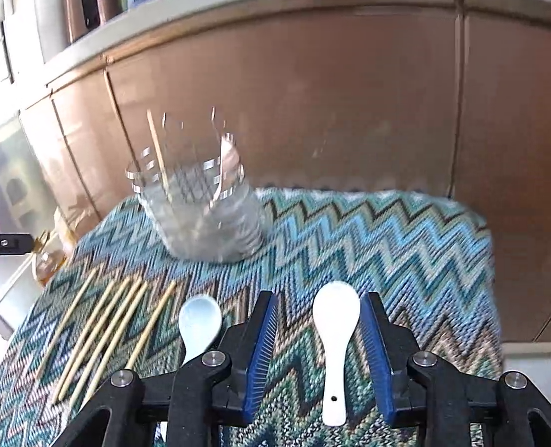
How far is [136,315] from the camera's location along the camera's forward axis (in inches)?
12.94

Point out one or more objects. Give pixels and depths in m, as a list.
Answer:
- white spoon [335, 345]: 0.249 m

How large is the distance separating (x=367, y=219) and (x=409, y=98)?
0.160 meters

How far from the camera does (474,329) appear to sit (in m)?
0.220

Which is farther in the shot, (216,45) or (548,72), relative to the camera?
(216,45)

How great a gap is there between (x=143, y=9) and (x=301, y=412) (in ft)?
1.783

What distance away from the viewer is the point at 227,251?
0.360 meters

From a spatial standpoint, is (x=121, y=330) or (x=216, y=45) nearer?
(x=121, y=330)

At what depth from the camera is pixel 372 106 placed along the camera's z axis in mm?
352

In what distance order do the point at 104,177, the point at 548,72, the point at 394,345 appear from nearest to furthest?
the point at 394,345
the point at 548,72
the point at 104,177

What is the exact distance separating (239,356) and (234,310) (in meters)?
0.237

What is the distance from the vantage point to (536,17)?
0.191 metres

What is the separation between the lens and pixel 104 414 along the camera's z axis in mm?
58

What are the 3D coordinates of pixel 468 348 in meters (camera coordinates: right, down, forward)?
(0.161, 0.110, 0.210)

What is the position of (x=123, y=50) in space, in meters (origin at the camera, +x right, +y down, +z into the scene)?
(-0.269, -0.288, 0.419)

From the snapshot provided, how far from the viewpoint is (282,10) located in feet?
1.018

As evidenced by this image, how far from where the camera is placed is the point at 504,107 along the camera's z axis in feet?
0.916

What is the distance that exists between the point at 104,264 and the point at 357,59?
45.2 centimetres
